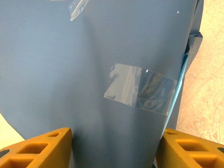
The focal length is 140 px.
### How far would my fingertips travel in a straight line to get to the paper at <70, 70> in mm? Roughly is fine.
57 mm

